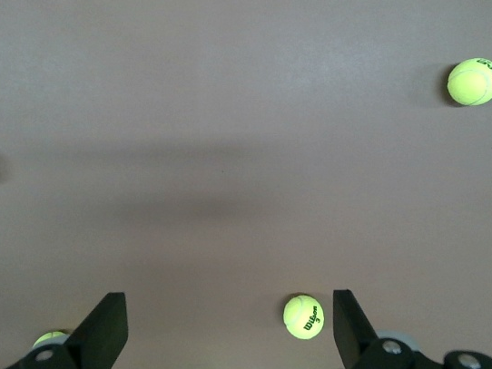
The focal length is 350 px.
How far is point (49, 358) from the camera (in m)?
0.10
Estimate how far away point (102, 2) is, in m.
0.54
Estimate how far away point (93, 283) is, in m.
0.64
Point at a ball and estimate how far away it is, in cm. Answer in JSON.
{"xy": [474, 82], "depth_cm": 48.1}
